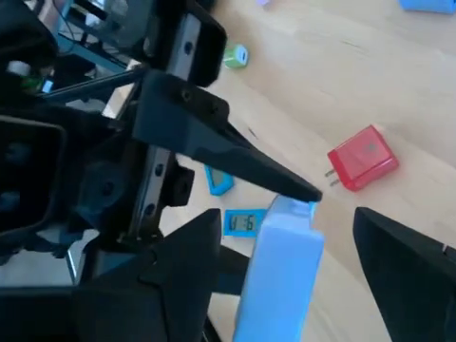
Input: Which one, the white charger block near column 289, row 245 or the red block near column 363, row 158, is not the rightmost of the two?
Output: The white charger block
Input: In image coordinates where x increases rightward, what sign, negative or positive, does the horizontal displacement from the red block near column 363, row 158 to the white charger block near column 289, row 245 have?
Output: Negative
